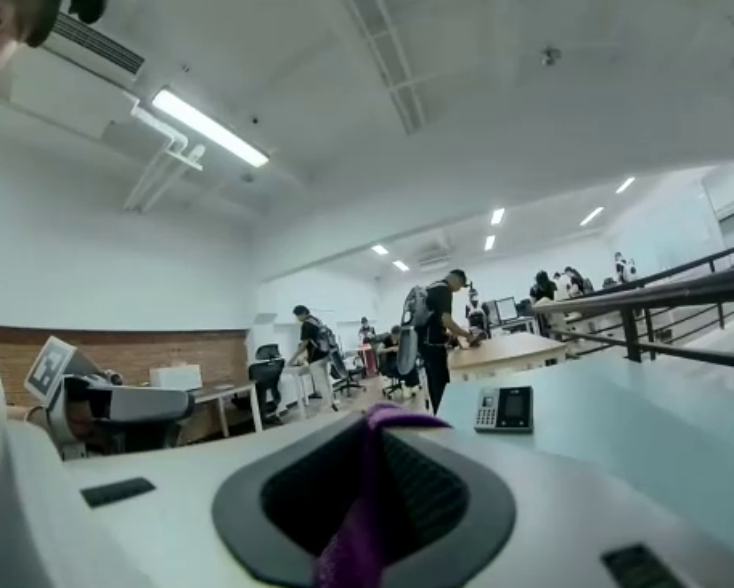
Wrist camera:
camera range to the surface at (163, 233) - 2.5 meters.
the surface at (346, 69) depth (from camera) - 1.8 meters.
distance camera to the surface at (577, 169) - 2.0 meters.
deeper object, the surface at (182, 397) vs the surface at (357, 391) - The surface at (357, 391).
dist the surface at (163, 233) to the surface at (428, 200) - 3.3 meters.
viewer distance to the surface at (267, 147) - 2.6 meters.
